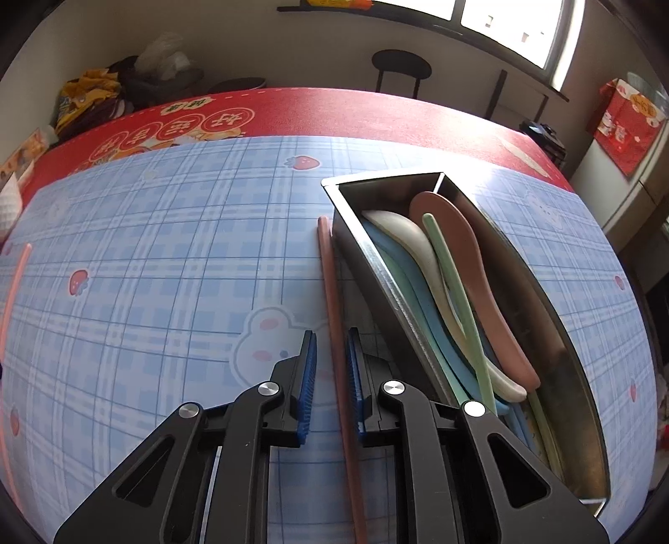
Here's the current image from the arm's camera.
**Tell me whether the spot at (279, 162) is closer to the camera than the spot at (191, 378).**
no

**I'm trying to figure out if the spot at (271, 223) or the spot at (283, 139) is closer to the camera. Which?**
the spot at (271, 223)

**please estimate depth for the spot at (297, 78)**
roughly 842 millimeters

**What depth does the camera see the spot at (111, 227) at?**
roughly 164 millimeters

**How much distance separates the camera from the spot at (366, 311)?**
roughly 143 millimeters

